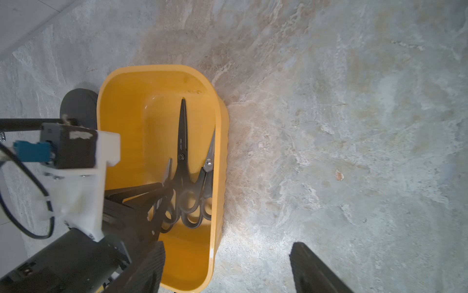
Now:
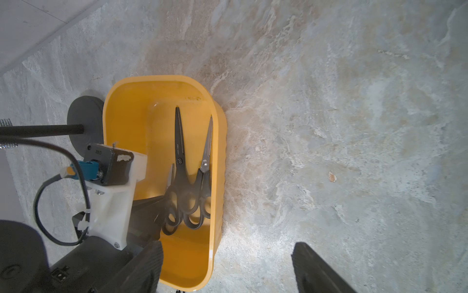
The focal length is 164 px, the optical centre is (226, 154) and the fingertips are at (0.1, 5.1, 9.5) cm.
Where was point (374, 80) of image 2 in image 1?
[386, 73]
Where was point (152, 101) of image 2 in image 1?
[150, 93]
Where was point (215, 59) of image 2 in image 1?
[217, 50]
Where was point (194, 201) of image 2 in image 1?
[194, 201]
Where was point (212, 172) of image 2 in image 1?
[214, 170]
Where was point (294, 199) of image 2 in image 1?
[298, 198]
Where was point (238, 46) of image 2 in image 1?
[241, 36]
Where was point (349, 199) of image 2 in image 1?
[357, 199]
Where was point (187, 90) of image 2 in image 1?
[187, 83]
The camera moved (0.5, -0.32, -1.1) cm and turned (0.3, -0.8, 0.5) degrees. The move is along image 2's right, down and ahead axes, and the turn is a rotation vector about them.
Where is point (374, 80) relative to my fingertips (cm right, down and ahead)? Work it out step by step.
Same point in image 1: (386, 73)
Lens distortion: small
With the camera's turn undone = (386, 73) rotated by (-0.3, 0.8, -0.5) degrees = (389, 72)
Parallax in x = 389 − 374 = 15 px
Pixels from centre = 389 − 226 = 163 px
Depth = (focal length × move right − pixels from centre × move ahead) / parallax = (164 × 0.5 − 163 × (-1.1)) / 15 = (82 − (-179.3)) / 15 = 261.3 / 15 = 17.4 cm
Right of the camera ≈ 15.7 cm
Down from the camera ≈ -7.4 cm
From the fingertips = (right, down, depth) − fingertips = (15.7, -7.4, 17.4) − (0.1, 5.1, 9.5) = (15.6, -12.5, 7.9) cm
Would the fingertips close on that exact spot? no
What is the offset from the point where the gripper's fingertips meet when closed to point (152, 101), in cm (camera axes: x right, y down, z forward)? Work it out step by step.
Same point in image 1: (150, 93)
Lens distortion: small
With the camera's turn undone = (150, 93) rotated by (-0.3, 0.8, -0.5) degrees = (152, 95)
Parallax in y = 95 − 101 = -6 px, too small to triangulate
Estimated depth ≈ 26.0 cm
Right of the camera ≈ -11.7 cm
Down from the camera ≈ -7.9 cm
From the fingertips = (right, down, depth) − fingertips = (-11.7, -7.9, 26.0) − (0.1, 5.1, 9.5) = (-11.8, -13.0, 16.5) cm
Would the fingertips close on that exact spot? no
